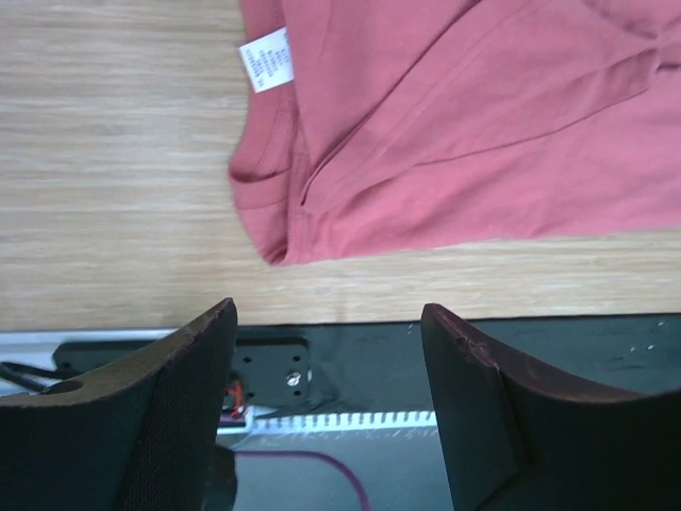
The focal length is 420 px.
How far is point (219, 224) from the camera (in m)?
0.290
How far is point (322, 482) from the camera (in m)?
0.444
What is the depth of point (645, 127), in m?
0.280
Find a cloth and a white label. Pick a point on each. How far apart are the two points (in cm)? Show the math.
Cloth: at (436, 122), depth ≈ 26.7 cm
White label: at (266, 55), depth ≈ 23.4 cm
Difference across the image ≈ 10.7 cm
Depth difference = 26.7 - 23.4 = 3.3 cm
Straight-line distance = sqrt(difference across the image^2 + depth difference^2) = sqrt(10.7^2 + 3.3^2) = 11.2 cm
